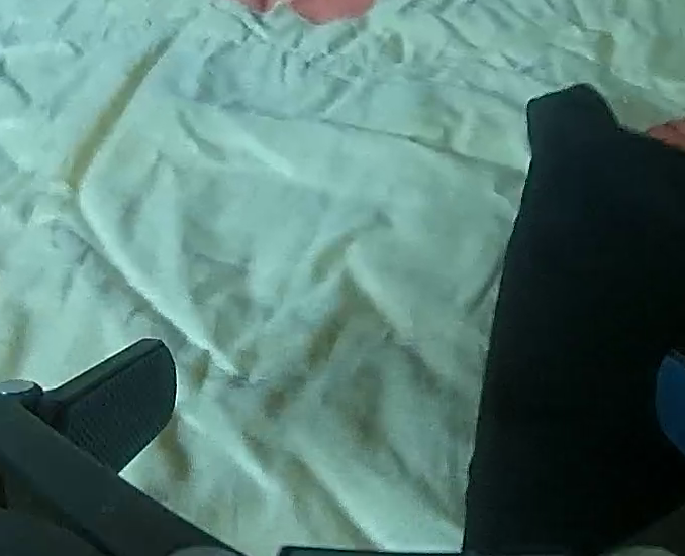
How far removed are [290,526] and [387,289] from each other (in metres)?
0.08

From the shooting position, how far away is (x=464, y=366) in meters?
0.20

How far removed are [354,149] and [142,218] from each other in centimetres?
7.8

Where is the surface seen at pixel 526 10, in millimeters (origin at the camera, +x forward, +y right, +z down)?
(328, 85, -124)

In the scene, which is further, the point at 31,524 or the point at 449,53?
the point at 449,53

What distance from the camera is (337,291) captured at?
22.2cm

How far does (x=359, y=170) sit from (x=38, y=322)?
0.12 metres

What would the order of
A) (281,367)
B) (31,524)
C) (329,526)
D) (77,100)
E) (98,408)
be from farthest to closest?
(77,100) > (281,367) > (329,526) > (98,408) > (31,524)

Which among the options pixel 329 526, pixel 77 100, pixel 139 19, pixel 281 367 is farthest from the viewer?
pixel 139 19

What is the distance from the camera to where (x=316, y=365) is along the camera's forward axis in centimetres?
20.5

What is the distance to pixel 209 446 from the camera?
0.614ft

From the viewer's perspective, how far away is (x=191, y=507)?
176 mm

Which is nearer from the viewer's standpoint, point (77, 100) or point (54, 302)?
point (54, 302)

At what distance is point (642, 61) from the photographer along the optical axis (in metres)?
0.30

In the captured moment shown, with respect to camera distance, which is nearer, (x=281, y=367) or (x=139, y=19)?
(x=281, y=367)

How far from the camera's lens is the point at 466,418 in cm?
19.4

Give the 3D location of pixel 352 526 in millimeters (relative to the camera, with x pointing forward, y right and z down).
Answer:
(174, 1, 60)

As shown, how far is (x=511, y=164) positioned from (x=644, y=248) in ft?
0.26

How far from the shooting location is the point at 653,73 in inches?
11.63

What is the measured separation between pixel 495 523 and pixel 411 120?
0.16m

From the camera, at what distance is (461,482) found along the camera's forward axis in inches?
7.15

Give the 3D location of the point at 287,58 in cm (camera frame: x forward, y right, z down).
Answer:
(30.0, -2.4, -9.0)

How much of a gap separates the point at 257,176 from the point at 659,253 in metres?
0.13
